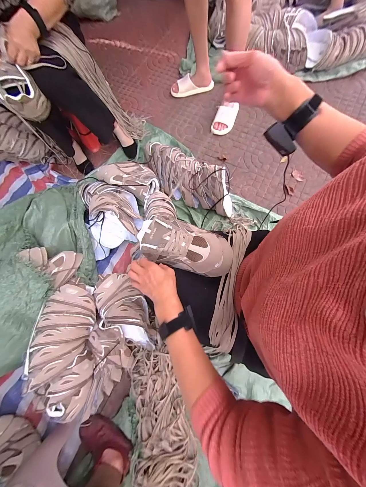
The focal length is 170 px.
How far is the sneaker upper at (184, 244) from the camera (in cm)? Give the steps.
Edges: (138, 233), (232, 259)
Actual size ≈ 26.5 cm
Apparent size = √((232 − 138)² + (259 − 233)²) = 98 px
Depth = focal length × actual size / apparent size = 170 × 26.5 / 98 = 46.0 cm
